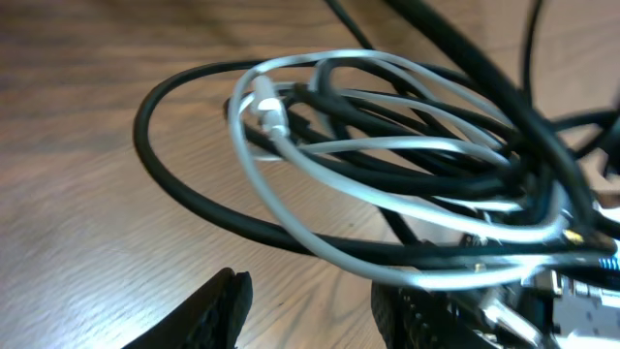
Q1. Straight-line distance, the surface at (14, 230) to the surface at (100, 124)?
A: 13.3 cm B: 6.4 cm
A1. B

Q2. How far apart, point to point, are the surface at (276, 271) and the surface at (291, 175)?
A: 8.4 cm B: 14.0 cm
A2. A

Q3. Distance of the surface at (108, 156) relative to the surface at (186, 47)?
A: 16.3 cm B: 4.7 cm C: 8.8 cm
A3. C

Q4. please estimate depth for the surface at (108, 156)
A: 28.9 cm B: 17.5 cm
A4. B

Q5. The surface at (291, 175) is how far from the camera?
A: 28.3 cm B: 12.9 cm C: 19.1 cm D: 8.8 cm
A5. A

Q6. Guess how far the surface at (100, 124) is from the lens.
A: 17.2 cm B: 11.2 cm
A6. A

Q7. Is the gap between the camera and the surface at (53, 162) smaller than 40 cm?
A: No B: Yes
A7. B

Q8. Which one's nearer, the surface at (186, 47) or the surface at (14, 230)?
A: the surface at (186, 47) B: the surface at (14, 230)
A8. B

